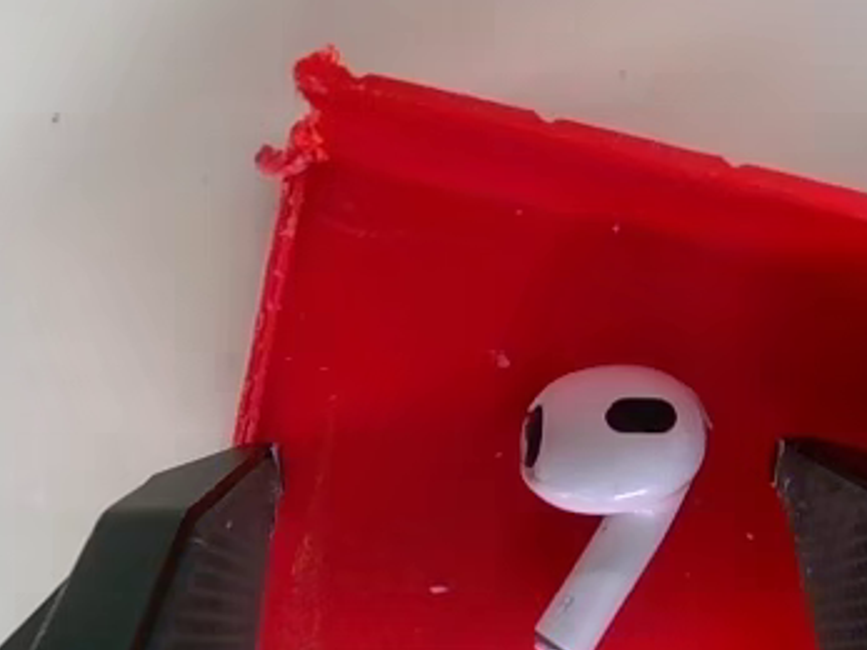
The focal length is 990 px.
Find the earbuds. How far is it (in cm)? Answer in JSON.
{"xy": [605, 466], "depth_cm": 9.8}
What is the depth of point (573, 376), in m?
0.10
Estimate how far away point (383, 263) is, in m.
0.11
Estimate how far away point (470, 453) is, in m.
0.11
